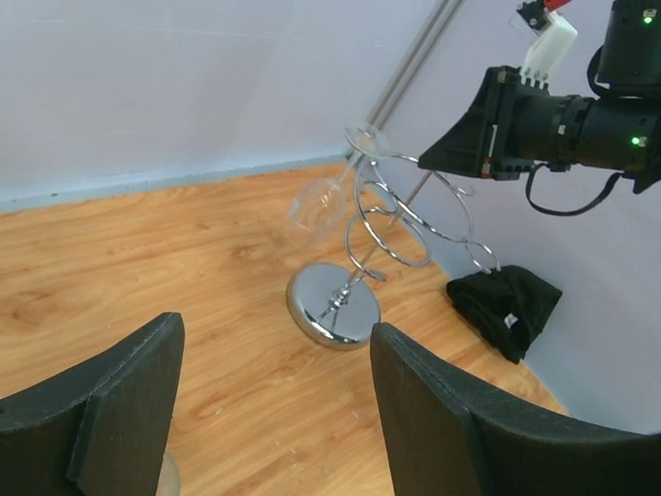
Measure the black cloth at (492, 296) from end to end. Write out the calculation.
True span: about 15.0 cm
Endpoints: (463, 277), (541, 329)
Apparent span = sqrt((541 - 463)^2 + (329 - 277)^2) = 94 px
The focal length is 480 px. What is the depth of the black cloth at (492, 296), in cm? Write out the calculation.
Distance from the camera = focal length * true span / apparent span = 480 * 15.0 / 94 = 76.6 cm
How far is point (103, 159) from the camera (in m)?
0.671
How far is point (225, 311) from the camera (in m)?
0.637
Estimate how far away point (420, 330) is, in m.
0.754
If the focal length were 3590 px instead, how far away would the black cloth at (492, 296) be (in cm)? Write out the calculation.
Distance from the camera = focal length * true span / apparent span = 3590 * 15.0 / 94 = 572.9 cm
